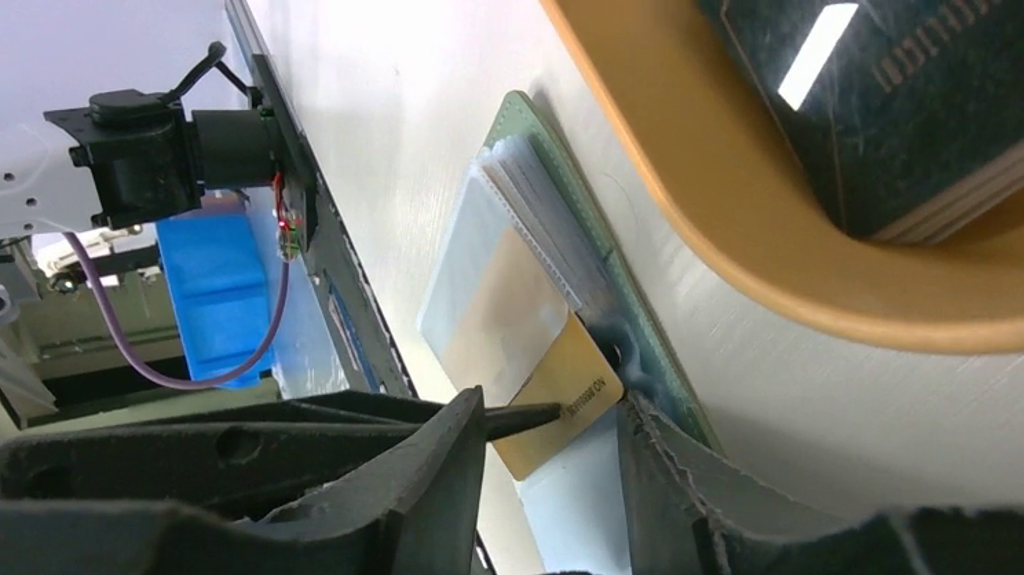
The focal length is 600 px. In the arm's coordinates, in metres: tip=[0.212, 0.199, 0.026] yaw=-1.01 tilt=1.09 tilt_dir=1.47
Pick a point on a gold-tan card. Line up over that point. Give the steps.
Gold-tan card: at (573, 378)
Spot straight below the gripper: (619, 379)
Gap right in the picture ≈ -0.005 m
Gap up in the picture ≈ 0.002 m
Picture right, in the arm's axes = (cos(yaw), sin(yaw)) = (cos(-1.01), sin(-1.01)) = (0.532, -0.847)
Picture up, in the arm's axes = (-sin(yaw), cos(yaw)) = (0.847, 0.532)
Move = gap right × picture right + gap up × picture up = -0.005 × (0.532, -0.847) + 0.002 × (0.847, 0.532) = (-0.001, 0.005) m
Target = tip + move = (0.212, 0.199) + (-0.001, 0.005) = (0.211, 0.204) m
Distance to move = √((-0.001)² + 0.005²) = 0.005 m
Lined up before the move (within 0.02 m)? 0.005 < 0.02, so yes
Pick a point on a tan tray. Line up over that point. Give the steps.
Tan tray: at (852, 289)
Spot straight below the gripper: (619, 379)
Gap right in the picture ≈ 0.083 m
Gap up in the picture ≈ 0.047 m
Picture right, in the arm's axes = (cos(yaw), sin(yaw)) = (cos(-1.01), sin(-1.01)) = (0.532, -0.847)
Picture up, in the arm's axes = (-sin(yaw), cos(yaw)) = (0.847, 0.532)
Move = gap right × picture right + gap up × picture up = 0.083 × (0.532, -0.847) + 0.047 × (0.847, 0.532) = (0.084, -0.045) m
Target = tip + move = (0.212, 0.199) + (0.084, -0.045) = (0.296, 0.154) m
Distance to move = √(0.084² + (-0.045)²) = 0.095 m
Lined up before the move (within 0.02 m)? 0.095 ≥ 0.02, so no
